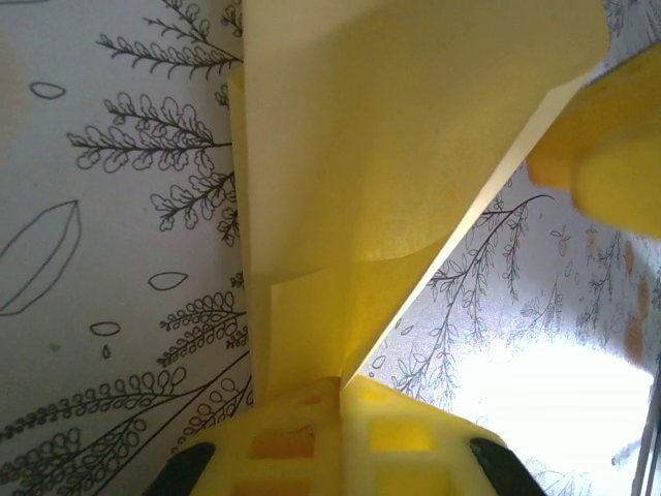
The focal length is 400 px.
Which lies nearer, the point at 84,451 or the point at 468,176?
the point at 84,451

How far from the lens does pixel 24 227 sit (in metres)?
0.062

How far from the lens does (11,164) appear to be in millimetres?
62

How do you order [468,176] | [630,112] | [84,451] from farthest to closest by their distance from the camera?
[630,112], [468,176], [84,451]

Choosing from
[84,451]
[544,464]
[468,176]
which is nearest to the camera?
[84,451]

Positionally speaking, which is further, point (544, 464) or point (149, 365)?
point (544, 464)

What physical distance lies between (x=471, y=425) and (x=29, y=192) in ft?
0.267

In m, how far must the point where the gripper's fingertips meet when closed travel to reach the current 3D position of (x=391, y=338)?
0.026

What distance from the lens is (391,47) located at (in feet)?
0.295

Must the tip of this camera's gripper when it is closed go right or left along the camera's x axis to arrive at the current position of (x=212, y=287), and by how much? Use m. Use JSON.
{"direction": "left", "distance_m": 0.026}

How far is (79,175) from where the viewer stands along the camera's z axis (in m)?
0.067

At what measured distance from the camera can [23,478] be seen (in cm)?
6.1

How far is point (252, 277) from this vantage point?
3.36 inches

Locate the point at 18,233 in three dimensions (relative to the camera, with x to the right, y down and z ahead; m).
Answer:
(-0.049, -0.002, 0.062)

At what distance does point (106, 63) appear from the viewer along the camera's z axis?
7.1 cm

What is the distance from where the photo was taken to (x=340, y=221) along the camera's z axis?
90mm

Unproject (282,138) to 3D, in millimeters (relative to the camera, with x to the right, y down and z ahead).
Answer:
(-11, -23, 85)

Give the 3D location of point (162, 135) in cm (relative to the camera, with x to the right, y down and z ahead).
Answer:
(-3.3, -2.2, 7.7)

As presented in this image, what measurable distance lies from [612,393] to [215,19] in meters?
0.268

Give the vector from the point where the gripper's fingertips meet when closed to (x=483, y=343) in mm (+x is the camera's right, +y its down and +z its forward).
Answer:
(52, 0, 50)

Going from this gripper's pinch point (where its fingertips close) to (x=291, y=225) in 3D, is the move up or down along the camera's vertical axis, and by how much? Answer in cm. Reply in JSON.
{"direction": "up", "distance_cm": 3.9}

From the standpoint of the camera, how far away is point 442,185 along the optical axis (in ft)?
0.290

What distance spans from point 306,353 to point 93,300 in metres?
0.043

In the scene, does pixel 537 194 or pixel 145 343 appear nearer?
pixel 145 343

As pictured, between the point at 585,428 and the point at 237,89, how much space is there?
0.222m

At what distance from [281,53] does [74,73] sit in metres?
0.039
